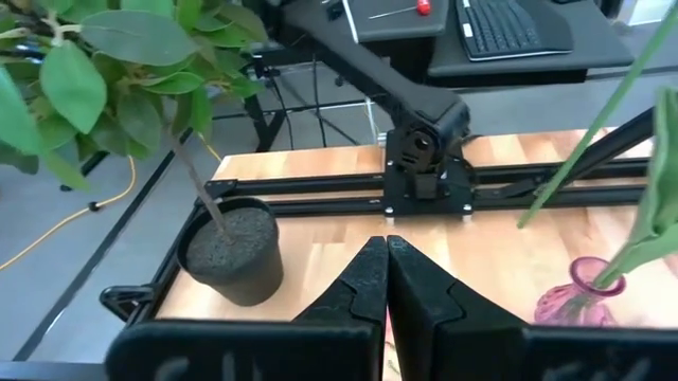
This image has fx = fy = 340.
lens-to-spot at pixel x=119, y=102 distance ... 183mm
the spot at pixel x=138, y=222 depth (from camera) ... 1929mm
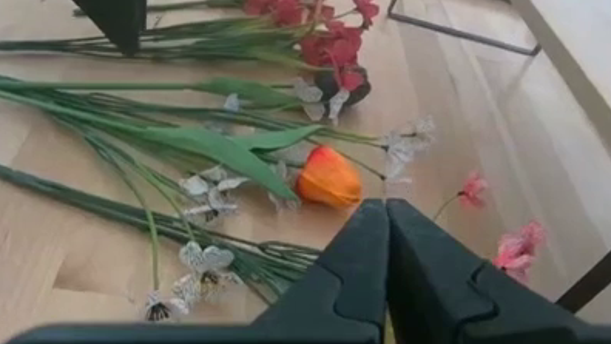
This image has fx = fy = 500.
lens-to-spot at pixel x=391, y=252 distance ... 87mm
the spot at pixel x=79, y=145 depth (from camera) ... 313mm
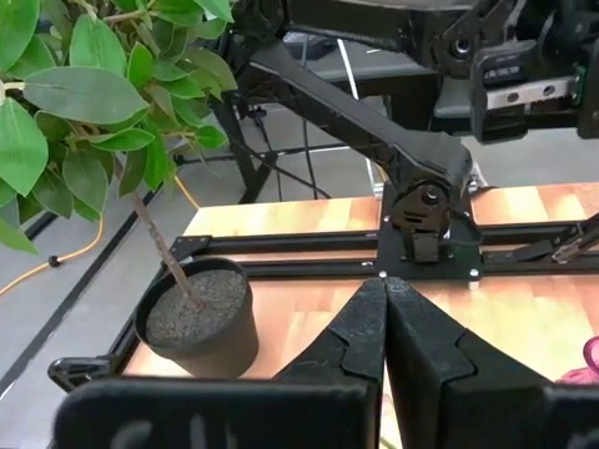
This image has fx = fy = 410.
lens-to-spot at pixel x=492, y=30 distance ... 299mm
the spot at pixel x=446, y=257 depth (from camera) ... 480mm
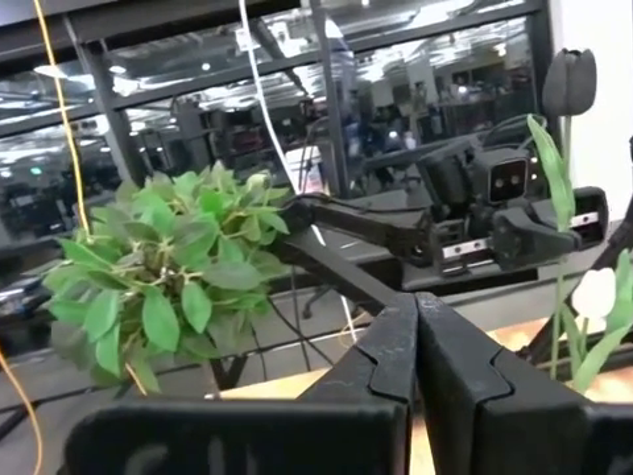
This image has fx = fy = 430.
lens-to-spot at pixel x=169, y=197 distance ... 386mm
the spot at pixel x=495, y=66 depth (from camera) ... 3275mm
